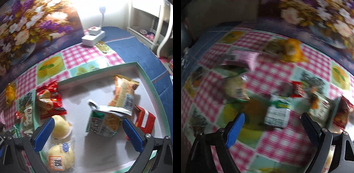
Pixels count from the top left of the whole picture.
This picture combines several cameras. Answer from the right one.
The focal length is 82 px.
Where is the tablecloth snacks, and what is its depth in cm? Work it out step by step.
Pixel: (277, 113)
Edge pixels: (274, 127), (282, 96)
Apparent span = √((282 − 274)² + (127 − 96)²) = 32 px
Physical span ≈ 6.2 cm
Distance from the camera = focal length × physical span ÷ apparent span = 82 × 6.2 ÷ 32 = 15.9 cm
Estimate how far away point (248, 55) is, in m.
0.188
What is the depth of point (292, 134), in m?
0.158
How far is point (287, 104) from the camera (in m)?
0.157
